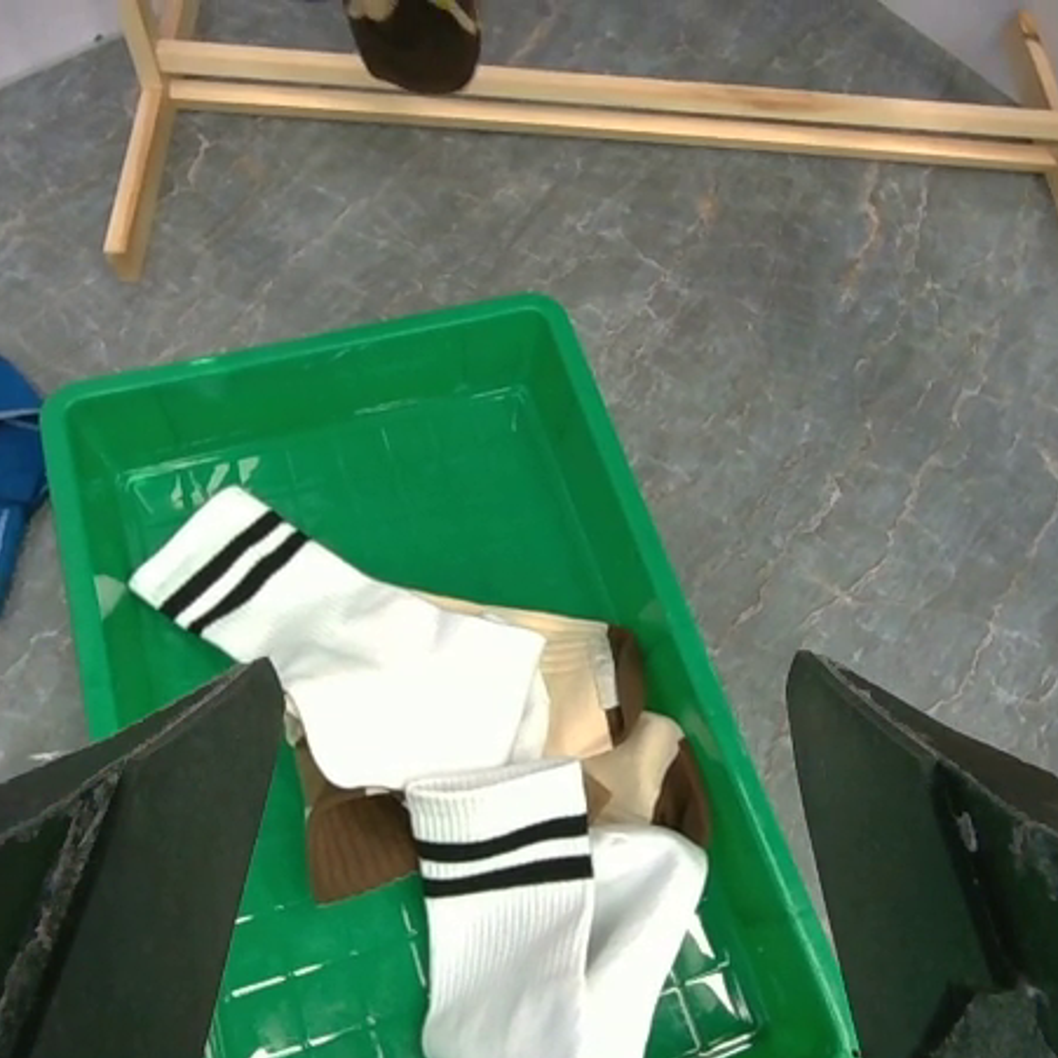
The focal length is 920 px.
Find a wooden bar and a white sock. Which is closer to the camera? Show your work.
Wooden bar: pixel (188, 92), depth ≈ 54.8 cm
White sock: pixel (407, 690), depth ≈ 38.4 cm
Comparison: 38.4 < 54.8
Closer: white sock
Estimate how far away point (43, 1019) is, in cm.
7.9
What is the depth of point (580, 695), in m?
0.41
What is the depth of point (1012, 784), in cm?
9.1
